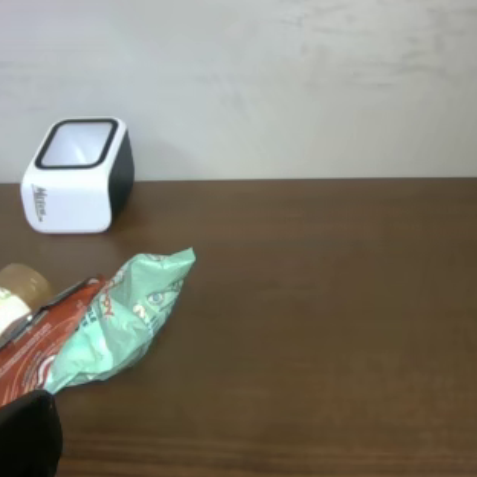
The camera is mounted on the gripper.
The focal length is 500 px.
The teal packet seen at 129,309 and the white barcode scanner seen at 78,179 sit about 0.225 metres from each other.
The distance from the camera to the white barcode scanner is 0.495 metres.
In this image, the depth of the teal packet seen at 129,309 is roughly 0.329 metres.
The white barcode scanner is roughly 0.114 metres across.
